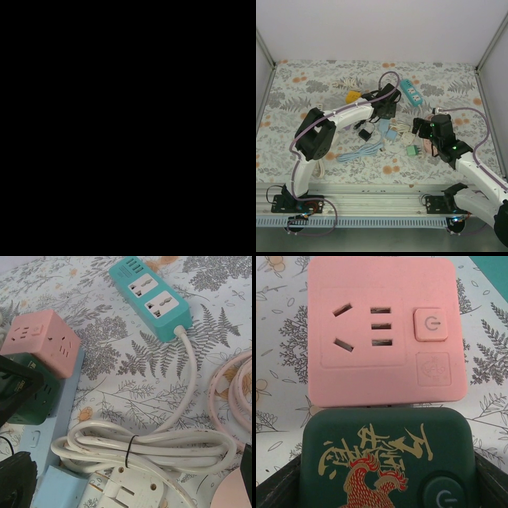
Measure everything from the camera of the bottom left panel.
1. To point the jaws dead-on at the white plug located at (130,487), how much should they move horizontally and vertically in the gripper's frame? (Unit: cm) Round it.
Shift it 1cm to the left and 11cm down.
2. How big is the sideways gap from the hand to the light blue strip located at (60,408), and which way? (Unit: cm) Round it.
It comes to 10cm to the left.
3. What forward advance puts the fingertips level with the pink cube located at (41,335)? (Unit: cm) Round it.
About 17cm, forward only.
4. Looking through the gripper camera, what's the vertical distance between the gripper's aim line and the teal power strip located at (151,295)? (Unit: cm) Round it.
Just 5cm up.
